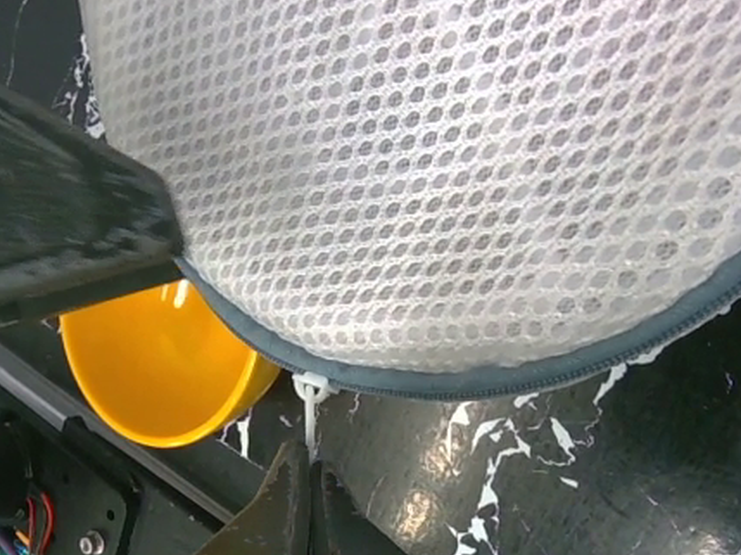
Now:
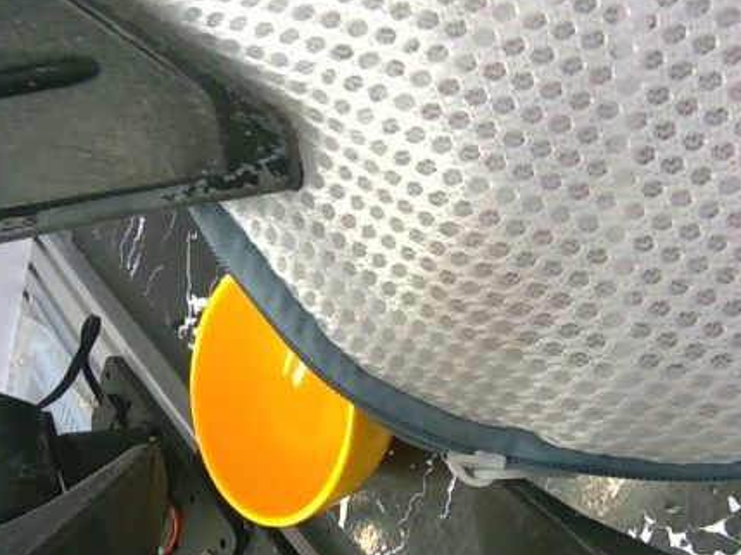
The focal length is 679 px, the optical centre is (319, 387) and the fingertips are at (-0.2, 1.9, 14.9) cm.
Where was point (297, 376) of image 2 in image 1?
[179, 298]
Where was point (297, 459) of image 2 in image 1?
[194, 383]
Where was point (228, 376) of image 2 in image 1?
[106, 317]
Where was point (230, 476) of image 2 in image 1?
[123, 415]
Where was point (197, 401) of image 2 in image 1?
[74, 353]
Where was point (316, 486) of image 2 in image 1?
[222, 400]
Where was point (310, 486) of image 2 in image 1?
[214, 402]
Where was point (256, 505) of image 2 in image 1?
[156, 432]
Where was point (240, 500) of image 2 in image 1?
[139, 432]
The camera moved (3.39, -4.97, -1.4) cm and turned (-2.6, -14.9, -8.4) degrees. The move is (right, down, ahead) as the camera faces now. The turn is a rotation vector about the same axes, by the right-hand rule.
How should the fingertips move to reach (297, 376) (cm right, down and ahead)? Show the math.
Same point in image 1: (179, 298)
Lens distortion: small
Corrected for the turn = (179, 298) rotated by (2.6, 14.9, 8.4) degrees = (373, 262)
Parallax in y = 262 - 376 = -114 px
Pixels from centre = 262 - 387 = -125 px
Depth = (focal length * move down - pixels from centre * move ahead) / parallax = (679 * (-4.97) - (-125) * (-1.4)) / (-114) = (-3374.63 - 175) / (-114) = -3549.63 / (-114) = 31.1 cm
Right of the camera = (x - centre x) * depth / focal length = (297 - 319) * 31.1 / 679 = -1.0 cm
Down from the camera = (y - centre y) * depth / focal length = (376 - 387) * 31.1 / 679 = -0.5 cm
From the fingertips = (right, down, depth) - fingertips = (-1.0, -0.5, 31.1) - (-0.2, 1.9, 14.9) = (-0.8, -2.4, 16.2) cm
Between the fingers? no
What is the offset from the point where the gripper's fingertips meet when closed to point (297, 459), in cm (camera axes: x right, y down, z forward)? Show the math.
Same point in image 1: (194, 383)
Lens distortion: small
Corrected for the turn = (194, 383) rotated by (2.6, 14.9, 8.4) degrees = (376, 347)
Parallax in y = 347 - 459 = -112 px
Pixels from centre = 347 - 387 = -40 px
Depth = (focal length * move down - pixels from centre * move ahead) / parallax = (679 * (-4.97) - (-40) * (-1.4)) / (-112) = (-3374.63 - 56) / (-112) = -3430.63 / (-112) = 30.6 cm
Right of the camera = (x - centre x) * depth / focal length = (297 - 319) * 30.6 / 679 = -1.0 cm
Down from the camera = (y - centre y) * depth / focal length = (459 - 387) * 30.6 / 679 = 3.2 cm
From the fingertips = (right, down, depth) - fingertips = (-1.0, 3.2, 30.6) - (-0.2, 1.9, 14.9) = (-0.8, 1.3, 15.7) cm
Between the fingers? no
